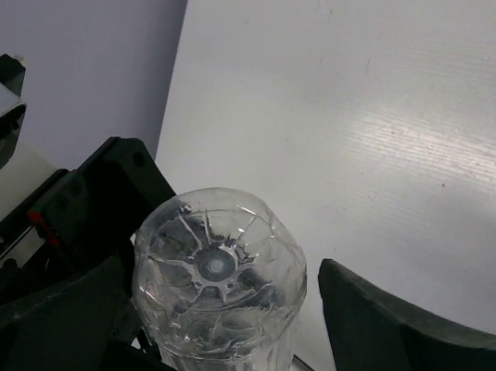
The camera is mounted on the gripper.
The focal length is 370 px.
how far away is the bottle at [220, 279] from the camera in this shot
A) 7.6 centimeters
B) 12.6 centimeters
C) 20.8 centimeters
B
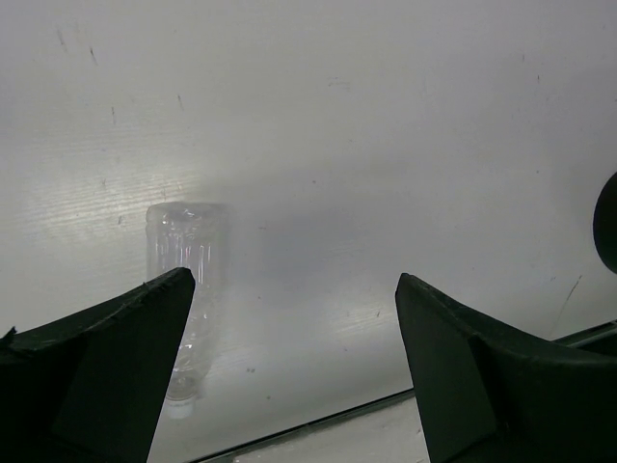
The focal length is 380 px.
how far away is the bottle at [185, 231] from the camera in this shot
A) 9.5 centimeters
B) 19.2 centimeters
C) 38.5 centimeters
C
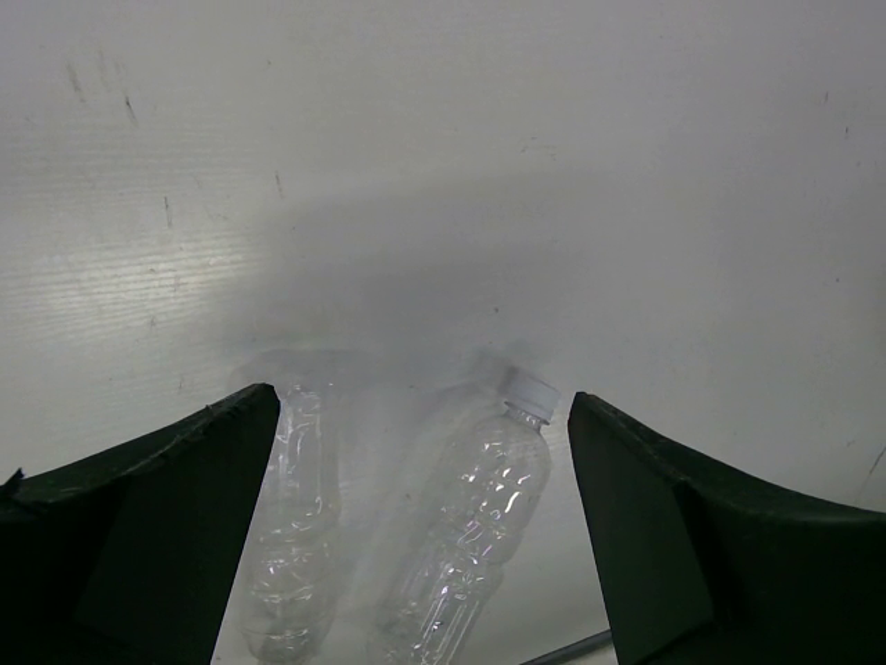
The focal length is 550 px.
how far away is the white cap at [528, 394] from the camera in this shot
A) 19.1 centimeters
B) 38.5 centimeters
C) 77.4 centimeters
B
